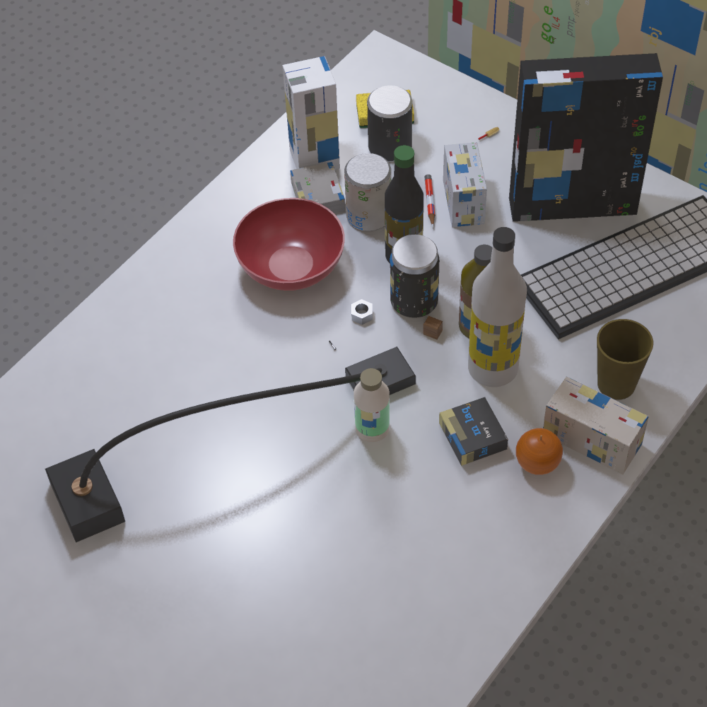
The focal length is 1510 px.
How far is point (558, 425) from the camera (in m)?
2.153
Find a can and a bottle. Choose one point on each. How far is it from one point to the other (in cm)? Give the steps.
Can: pixel (389, 120), depth ~ 244.0 cm
Bottle: pixel (497, 315), depth ~ 210.6 cm
Gap in the image plane ~ 35.4 cm
Depth gap = 244.0 - 210.6 = 33.4 cm
Distance = sqrt(gap in the image plane**2 + depth gap**2) = sqrt(35.4**2 + 33.4**2) = 48.7 cm
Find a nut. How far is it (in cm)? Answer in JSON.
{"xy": [361, 317], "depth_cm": 230.8}
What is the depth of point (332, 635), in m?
2.012
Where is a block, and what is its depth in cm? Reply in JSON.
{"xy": [433, 327], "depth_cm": 228.1}
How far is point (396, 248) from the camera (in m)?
2.252
